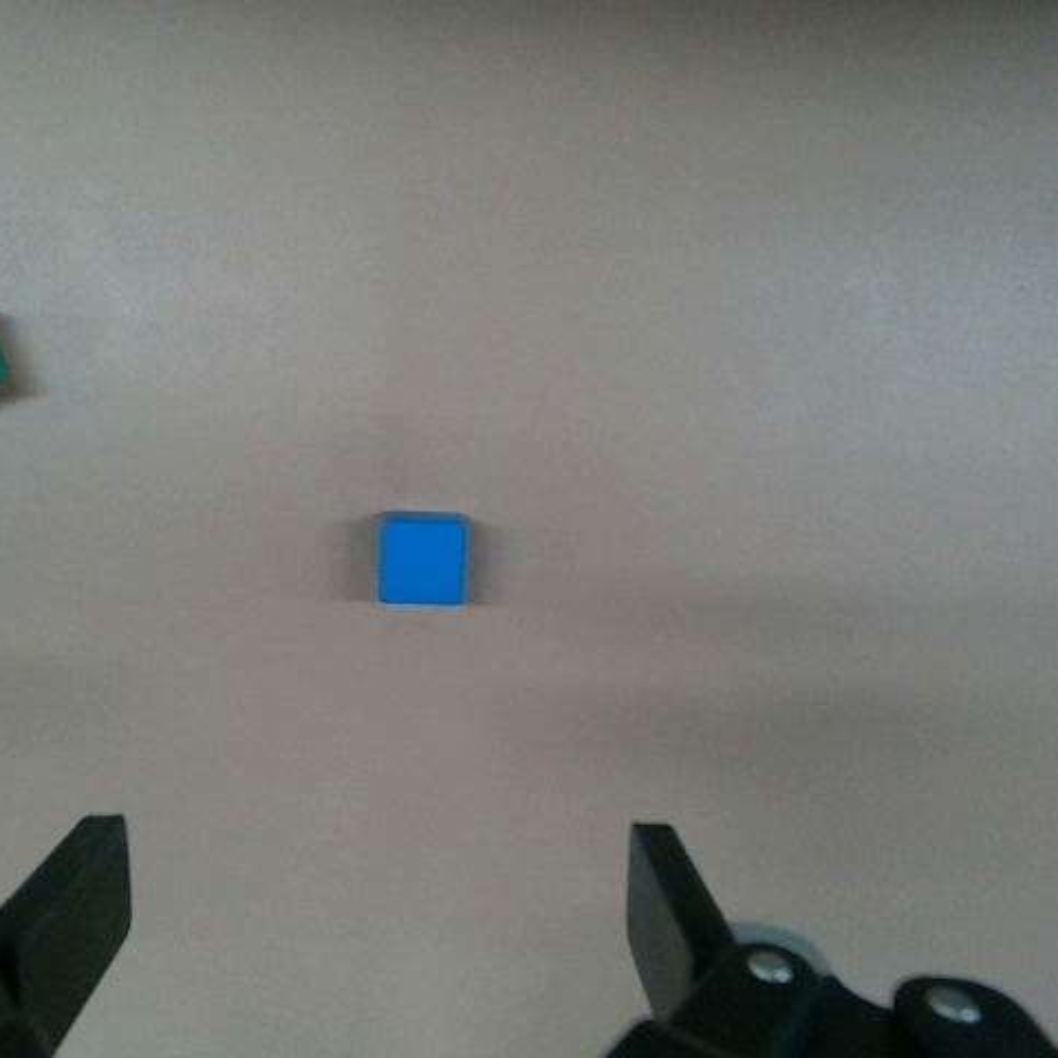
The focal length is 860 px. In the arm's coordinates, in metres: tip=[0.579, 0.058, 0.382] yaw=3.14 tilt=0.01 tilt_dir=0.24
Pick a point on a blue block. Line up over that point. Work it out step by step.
Blue block: at (422, 541)
Where the gripper would land: (425, 566)
Error right in the image ≈ -0.002 m
Error up in the image ≈ 0.016 m
Image right, in the arm's axes = (cos(yaw), sin(yaw)) = (cos(3.14), sin(3.14)) = (-1.000, 0.002)
Image up, in the arm's axes = (-sin(yaw), cos(yaw)) = (-0.002, -1.000)
Move = error right × image right + error up × image up = -0.002 × (-1.000, 0.002) + 0.016 × (-0.002, -1.000) = (0.002, -0.016) m
New position = tip + move = (0.579, 0.058) + (0.002, -0.016) = (0.581, 0.042) m
Distance to move = √(0.002² + (-0.016)²) = 0.016 m
Already lined up (within 0.02 m)? 0.016 < 0.02, so yes
